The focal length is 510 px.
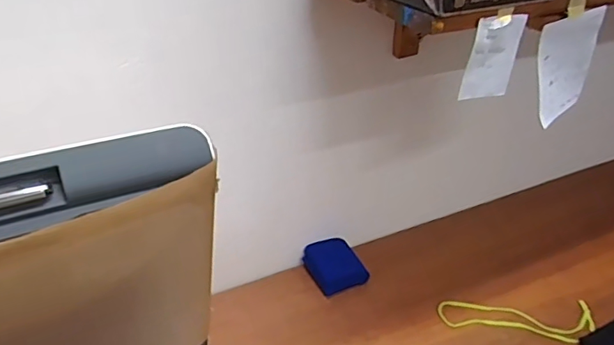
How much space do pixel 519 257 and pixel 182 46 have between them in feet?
2.96

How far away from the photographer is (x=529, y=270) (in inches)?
47.55

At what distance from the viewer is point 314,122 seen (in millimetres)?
1018

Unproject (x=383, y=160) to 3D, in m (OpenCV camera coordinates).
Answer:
(0.171, -0.030, 1.150)

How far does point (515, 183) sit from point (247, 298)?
700 millimetres

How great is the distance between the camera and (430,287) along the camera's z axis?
1130 millimetres

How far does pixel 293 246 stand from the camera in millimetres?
1123

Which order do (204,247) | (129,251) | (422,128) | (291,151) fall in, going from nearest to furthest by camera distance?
(129,251)
(204,247)
(291,151)
(422,128)

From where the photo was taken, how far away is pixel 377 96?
3.514 ft

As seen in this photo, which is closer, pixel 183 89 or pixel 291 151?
pixel 183 89

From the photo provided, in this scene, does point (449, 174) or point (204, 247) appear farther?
point (449, 174)

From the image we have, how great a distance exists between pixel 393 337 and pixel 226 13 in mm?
664

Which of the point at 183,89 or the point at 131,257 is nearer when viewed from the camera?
the point at 131,257

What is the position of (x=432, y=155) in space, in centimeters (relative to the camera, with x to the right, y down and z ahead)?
(28.8, -4.1, 118.7)

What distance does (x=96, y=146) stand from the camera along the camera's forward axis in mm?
477

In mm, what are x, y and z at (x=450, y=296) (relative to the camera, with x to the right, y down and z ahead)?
(308, 265, 1130)

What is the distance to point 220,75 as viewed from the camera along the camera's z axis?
2.709 feet

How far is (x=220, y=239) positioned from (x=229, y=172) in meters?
0.15

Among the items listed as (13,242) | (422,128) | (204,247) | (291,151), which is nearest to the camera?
(13,242)

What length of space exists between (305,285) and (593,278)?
658mm

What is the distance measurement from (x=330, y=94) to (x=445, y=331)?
0.51 m

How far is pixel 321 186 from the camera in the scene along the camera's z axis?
1117mm

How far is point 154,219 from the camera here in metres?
0.51
